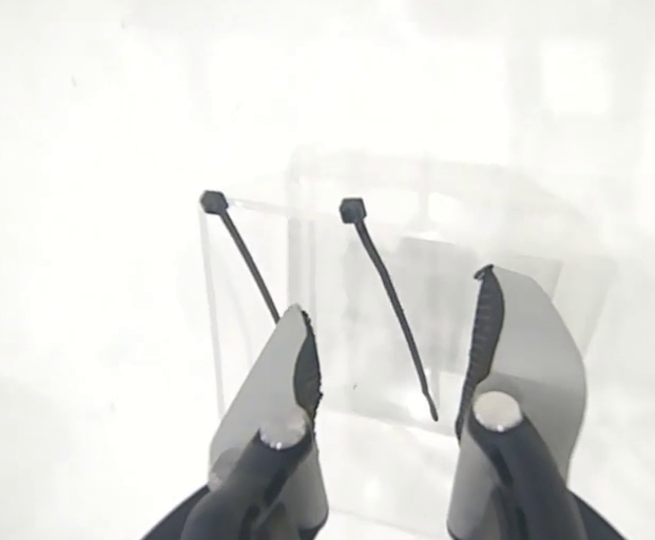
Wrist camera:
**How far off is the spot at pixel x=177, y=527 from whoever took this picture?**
0.080 metres

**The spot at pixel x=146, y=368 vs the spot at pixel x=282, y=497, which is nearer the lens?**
the spot at pixel x=282, y=497

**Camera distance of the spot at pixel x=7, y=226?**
0.204 metres

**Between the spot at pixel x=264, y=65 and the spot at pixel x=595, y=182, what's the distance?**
0.097 metres

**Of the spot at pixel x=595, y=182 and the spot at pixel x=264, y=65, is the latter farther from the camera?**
yes

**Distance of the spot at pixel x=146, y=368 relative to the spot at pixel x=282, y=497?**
0.149 metres

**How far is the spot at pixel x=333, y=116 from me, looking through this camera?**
0.140 metres

